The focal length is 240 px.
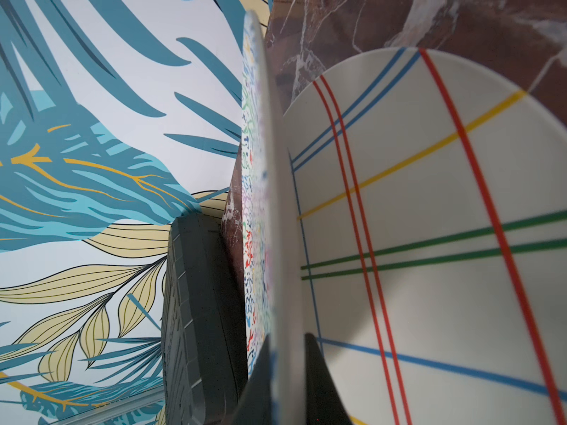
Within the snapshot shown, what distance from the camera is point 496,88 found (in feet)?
0.288

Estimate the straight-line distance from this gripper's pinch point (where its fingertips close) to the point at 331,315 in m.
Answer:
0.087

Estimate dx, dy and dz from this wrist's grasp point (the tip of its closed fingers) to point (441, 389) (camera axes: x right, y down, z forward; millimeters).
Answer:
(70, 26, 13)

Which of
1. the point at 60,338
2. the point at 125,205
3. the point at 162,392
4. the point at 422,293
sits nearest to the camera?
the point at 422,293

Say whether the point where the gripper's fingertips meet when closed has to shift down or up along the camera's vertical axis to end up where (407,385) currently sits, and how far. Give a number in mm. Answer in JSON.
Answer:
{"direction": "down", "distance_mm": 34}

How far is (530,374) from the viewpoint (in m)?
0.083

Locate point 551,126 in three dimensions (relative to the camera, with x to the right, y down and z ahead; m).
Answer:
(0.088, -0.026, 0.076)

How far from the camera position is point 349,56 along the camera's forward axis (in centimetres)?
16.3

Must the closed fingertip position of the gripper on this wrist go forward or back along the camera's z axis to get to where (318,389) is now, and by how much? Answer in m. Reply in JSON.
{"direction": "back", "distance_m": 0.029}

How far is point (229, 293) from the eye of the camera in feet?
1.042

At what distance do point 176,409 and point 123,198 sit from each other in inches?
11.53

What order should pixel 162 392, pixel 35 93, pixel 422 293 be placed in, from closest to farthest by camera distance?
pixel 422 293, pixel 35 93, pixel 162 392

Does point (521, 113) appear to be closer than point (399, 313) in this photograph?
Yes

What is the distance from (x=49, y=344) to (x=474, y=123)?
741 mm

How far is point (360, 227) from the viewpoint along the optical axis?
14.8 centimetres

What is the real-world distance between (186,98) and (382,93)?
0.274m

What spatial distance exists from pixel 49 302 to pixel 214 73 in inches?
18.73

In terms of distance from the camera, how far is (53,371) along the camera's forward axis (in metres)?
0.556

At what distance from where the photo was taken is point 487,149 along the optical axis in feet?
0.300

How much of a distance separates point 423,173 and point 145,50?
315 millimetres

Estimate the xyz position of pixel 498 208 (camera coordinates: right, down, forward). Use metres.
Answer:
(0.082, -0.001, 0.089)

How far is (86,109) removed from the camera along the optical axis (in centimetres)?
28.7

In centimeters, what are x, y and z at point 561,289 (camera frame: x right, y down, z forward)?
(9.0, 2.3, 7.5)

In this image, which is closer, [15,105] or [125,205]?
[15,105]

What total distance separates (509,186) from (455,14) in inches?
3.06

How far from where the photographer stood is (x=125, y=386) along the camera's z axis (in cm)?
72.7
